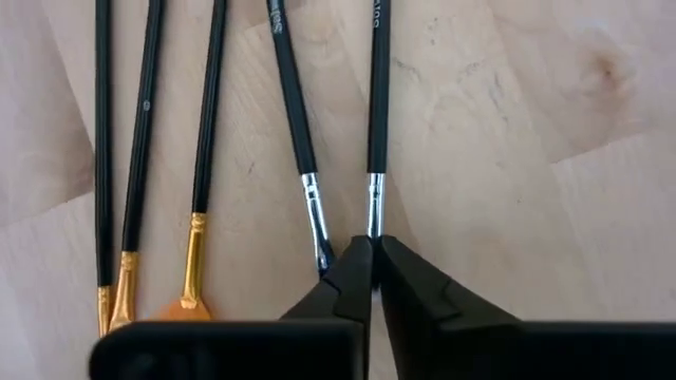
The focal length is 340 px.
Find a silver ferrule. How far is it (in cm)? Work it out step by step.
Position in the image: (376, 177)
Edges: (375, 238), (376, 173)
Span in the image = sqrt((376 - 375)^2 + (238 - 173)^2) = 65 px
Actual span: about 1.9 cm
Depth = focal length * actual span / span in the image = 340 * 1.9 / 65 = 9.9 cm
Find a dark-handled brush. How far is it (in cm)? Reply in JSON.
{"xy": [125, 296], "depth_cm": 10.2}
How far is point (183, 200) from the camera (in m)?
0.103
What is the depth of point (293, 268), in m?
0.103
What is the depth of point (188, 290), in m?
0.102
